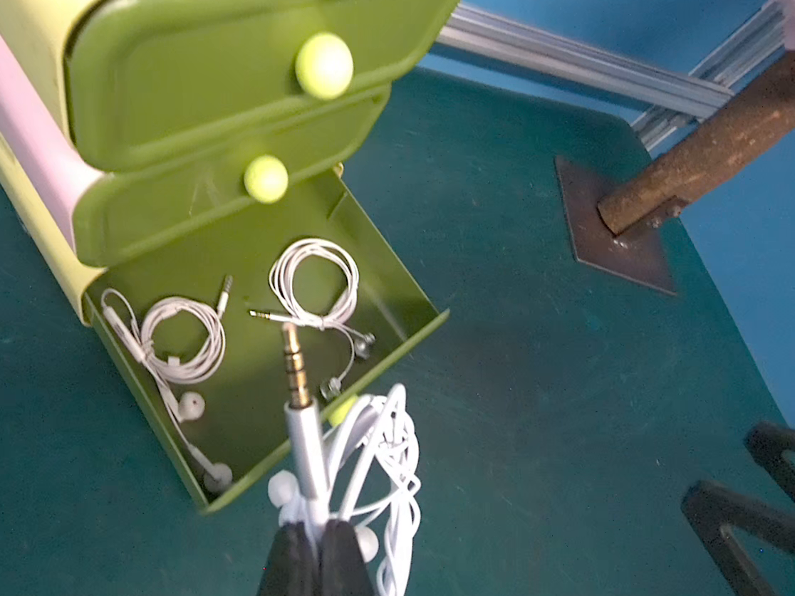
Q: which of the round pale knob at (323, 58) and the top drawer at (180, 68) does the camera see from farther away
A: The round pale knob, it's more distant.
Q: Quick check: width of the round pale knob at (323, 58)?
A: 2.2 centimetres wide.
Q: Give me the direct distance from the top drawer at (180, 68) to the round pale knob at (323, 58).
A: roughly 5.6 centimetres
